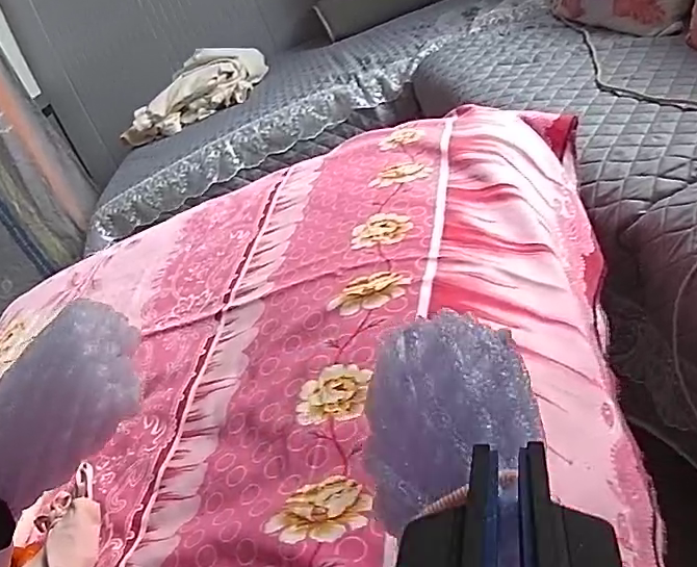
<question>In terms of depth, which comes first from the camera: the surface at (631, 537) or the surface at (512, 136)?</question>
<answer>surface at (631, 537)</answer>
<question>What depth does the camera see the surface at (35, 76) at, in centimeters? Number only.</question>
<answer>227.6</answer>
<question>Could you estimate how far the surface at (253, 449) is from the camera, in centimeters? Number only.</question>
<answer>37.0</answer>
<question>am i right that the surface at (612, 119) is further from camera than the surface at (643, 313)</question>
<answer>Yes</answer>
<question>What's the 3D distance the surface at (349, 341) to the surface at (631, 537), in centimeters? Number only.</question>
<answer>20.5</answer>
<question>What's the range from the camera to the surface at (349, 341), in centimeters? Number only.</question>
<answer>39.9</answer>
